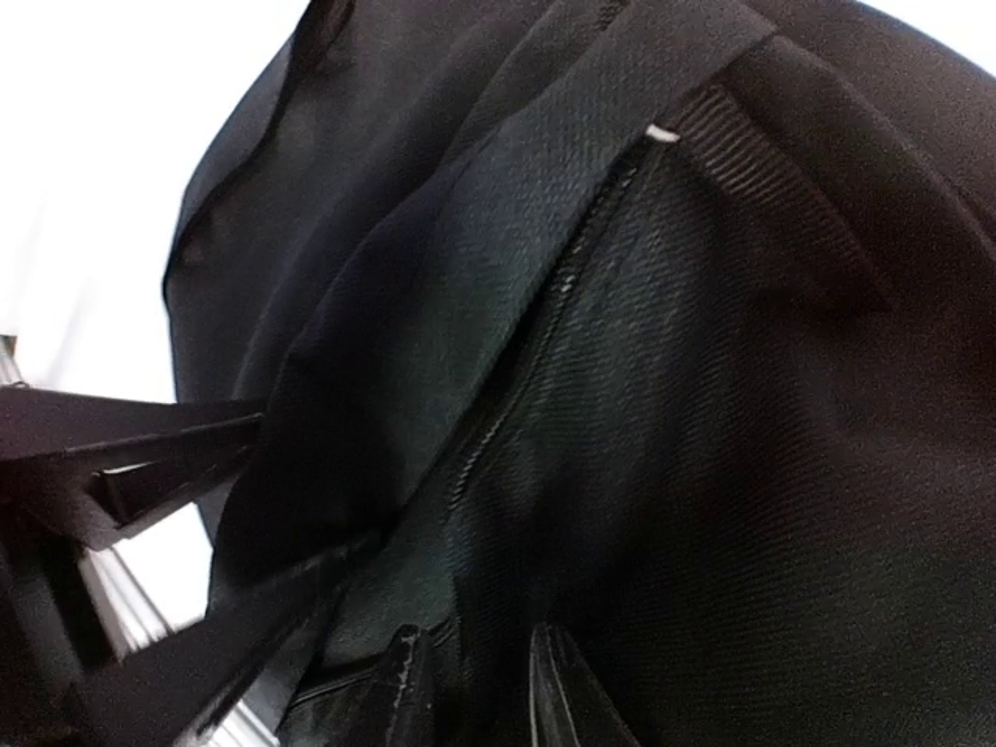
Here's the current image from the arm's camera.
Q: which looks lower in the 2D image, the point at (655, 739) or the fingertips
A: The point at (655, 739) is lower in the 2D image.
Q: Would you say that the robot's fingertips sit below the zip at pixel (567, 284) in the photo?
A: Yes.
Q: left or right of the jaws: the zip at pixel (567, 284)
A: Right!
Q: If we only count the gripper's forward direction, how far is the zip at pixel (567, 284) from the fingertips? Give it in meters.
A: Roughly 0.025 meters ahead of the tips.
